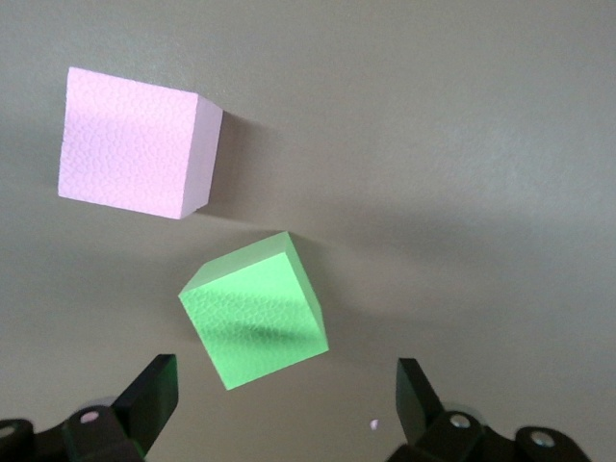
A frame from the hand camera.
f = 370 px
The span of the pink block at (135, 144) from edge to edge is 3.1 inches.
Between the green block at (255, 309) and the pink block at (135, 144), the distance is 3.9 inches.
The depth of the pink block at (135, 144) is 6.8 inches.
